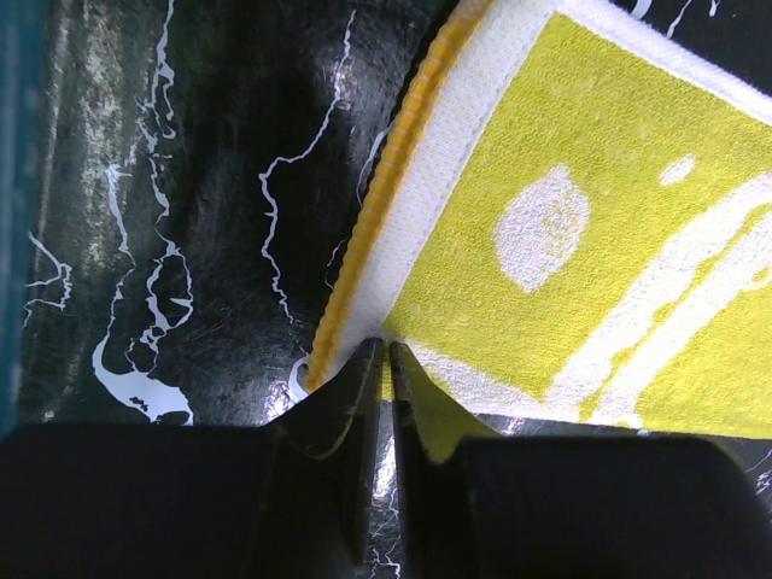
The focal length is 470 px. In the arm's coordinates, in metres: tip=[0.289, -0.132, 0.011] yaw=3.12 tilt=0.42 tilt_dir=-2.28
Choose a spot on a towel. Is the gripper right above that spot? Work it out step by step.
Towel: pixel (561, 240)
Going straight down, the gripper lands at: (381, 354)
Gap right in the image ≈ 0.056 m
Gap up in the image ≈ 0.034 m
Image right, in the arm's axes = (cos(yaw), sin(yaw)) = (cos(3.12), sin(3.12)) = (-1.000, 0.022)
Image up, in the arm's axes = (-sin(yaw), cos(yaw)) = (-0.022, -1.000)
Move = gap right * image right + gap up * image up = 0.056 * (-1.000, 0.022) + 0.034 * (-0.022, -1.000) = (-0.057, -0.033) m
New position = tip + move = (0.289, -0.132) + (-0.057, -0.033) = (0.232, -0.165) m
Distance to move = sqrt((-0.057)^2 + (-0.033)^2) = 0.066 m
Lined up (within 0.02 m)? 0.066 >= 0.02, so no
